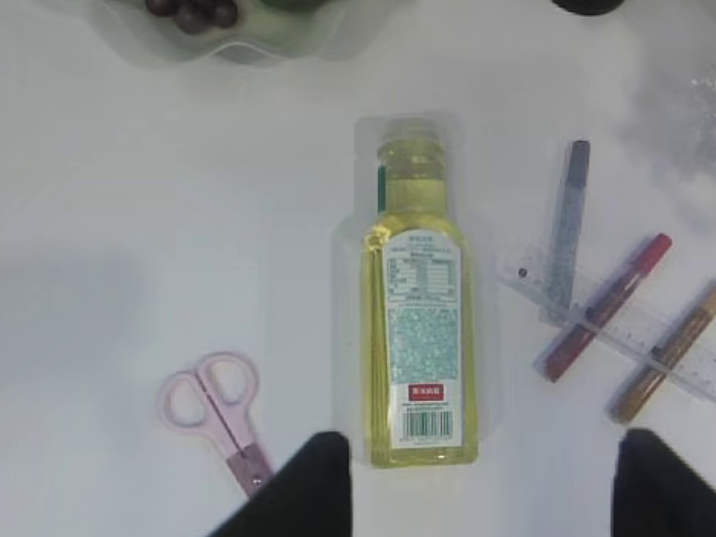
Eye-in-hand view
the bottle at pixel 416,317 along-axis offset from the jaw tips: 26.8cm
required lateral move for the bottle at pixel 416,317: Left
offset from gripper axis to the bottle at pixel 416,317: 3.3cm left, 8.8cm down
